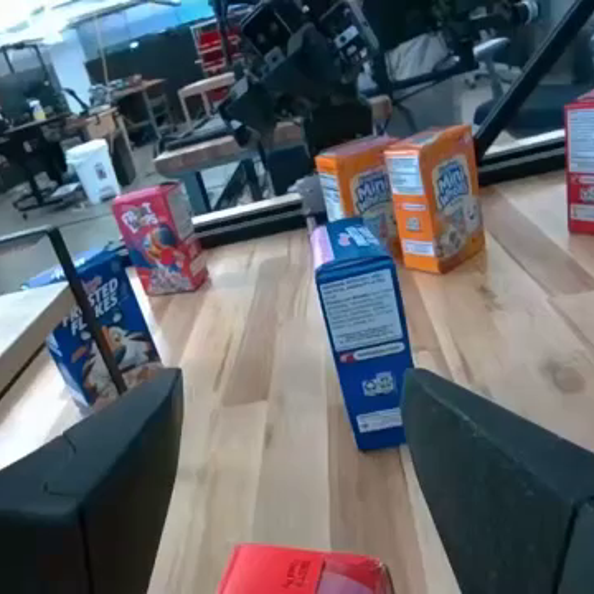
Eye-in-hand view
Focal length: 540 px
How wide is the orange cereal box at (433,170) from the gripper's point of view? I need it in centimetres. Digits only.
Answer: 7.8
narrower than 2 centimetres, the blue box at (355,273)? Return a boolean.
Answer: False
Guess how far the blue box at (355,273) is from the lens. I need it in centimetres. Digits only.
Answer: 27.4
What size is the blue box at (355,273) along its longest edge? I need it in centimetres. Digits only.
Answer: 13.8
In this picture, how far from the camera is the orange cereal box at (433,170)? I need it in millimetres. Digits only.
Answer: 470
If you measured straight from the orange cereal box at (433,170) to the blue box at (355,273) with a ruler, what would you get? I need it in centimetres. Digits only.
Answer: 24.5
